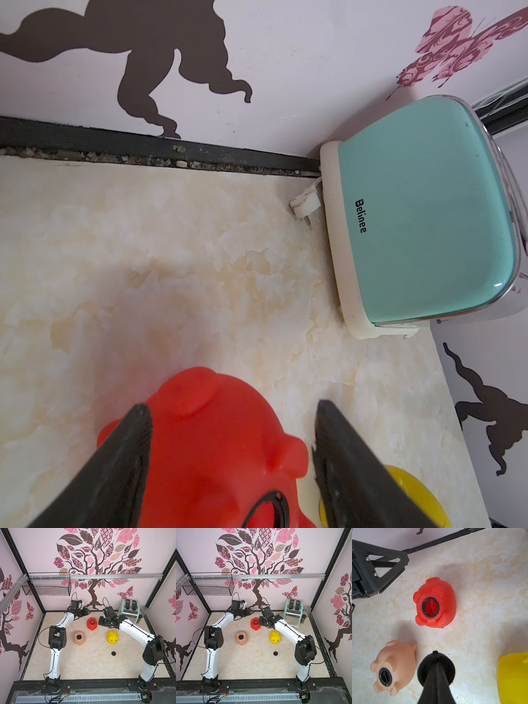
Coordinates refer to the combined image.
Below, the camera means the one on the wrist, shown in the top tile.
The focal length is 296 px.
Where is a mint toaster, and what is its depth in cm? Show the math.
Position in the image: (421, 214)
Edges: (402, 107), (449, 319)
Apparent size = √((449 − 402)² + (319 − 107)²) = 217 px
Actual size ≈ 24.7 cm
Distance = focal length × actual size ÷ apparent size = 296 × 24.7 ÷ 217 = 33.7 cm
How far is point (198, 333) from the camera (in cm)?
26.0
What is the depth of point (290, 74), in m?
0.293
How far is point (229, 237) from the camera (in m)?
0.311
